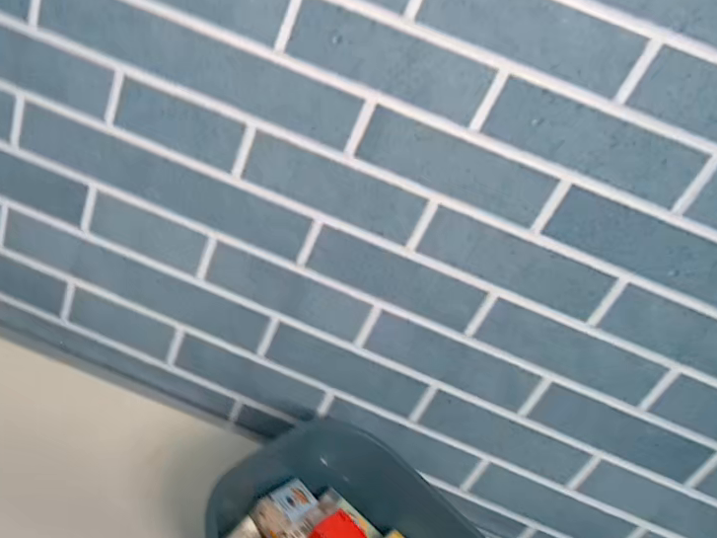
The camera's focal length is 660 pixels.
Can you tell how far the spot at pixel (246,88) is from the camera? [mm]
The estimated depth of the spot at pixel (246,88) from the camera is 379 millimetres.
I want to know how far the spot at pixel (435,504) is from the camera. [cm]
From where the picture was taken, the spot at pixel (435,504) is about 46.7 centimetres away.
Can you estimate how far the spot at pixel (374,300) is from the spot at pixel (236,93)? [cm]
The actual distance between the spot at pixel (236,93) and the spot at pixel (374,300) is close to 15.9 centimetres.
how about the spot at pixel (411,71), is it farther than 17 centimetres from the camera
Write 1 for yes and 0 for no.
1
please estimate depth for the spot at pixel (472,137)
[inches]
The camera is separated from the spot at pixel (472,137) by 15.9 inches.
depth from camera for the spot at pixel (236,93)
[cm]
From where the picture was taken, the spot at pixel (236,93) is about 38.0 centimetres away.
